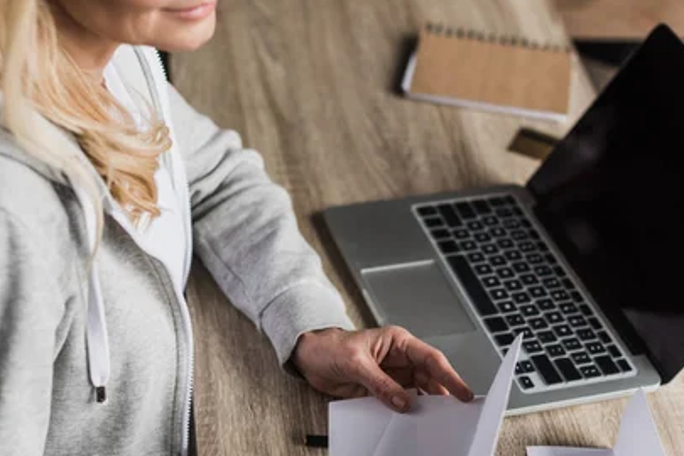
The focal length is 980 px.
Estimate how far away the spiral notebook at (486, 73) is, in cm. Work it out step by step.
Opposite edges: (408, 60), (570, 86)
True size ≈ 22.7 cm
Apparent size = √((570 − 408)² + (86 − 60)²) = 164 px
Distance = focal length × true size ÷ apparent size = 980 × 22.7 ÷ 164 = 135.6 cm
